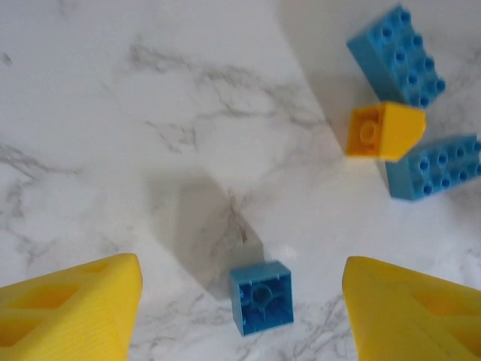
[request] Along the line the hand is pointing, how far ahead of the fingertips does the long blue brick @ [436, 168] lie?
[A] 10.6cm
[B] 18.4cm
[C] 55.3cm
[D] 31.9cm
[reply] [A] 10.6cm
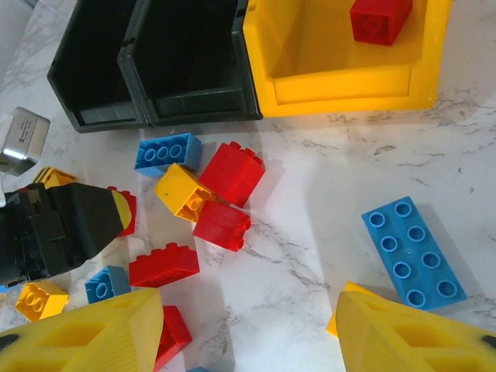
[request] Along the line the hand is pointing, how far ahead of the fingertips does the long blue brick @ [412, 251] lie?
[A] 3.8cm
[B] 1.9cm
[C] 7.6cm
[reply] [C] 7.6cm
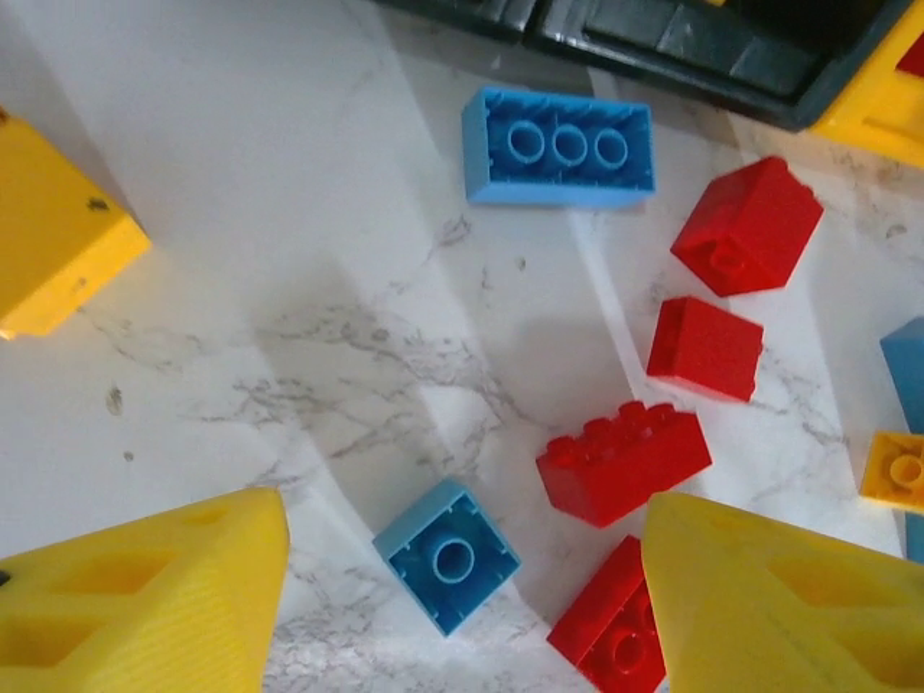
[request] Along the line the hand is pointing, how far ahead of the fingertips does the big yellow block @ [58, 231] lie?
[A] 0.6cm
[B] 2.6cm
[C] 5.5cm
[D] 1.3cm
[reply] [C] 5.5cm
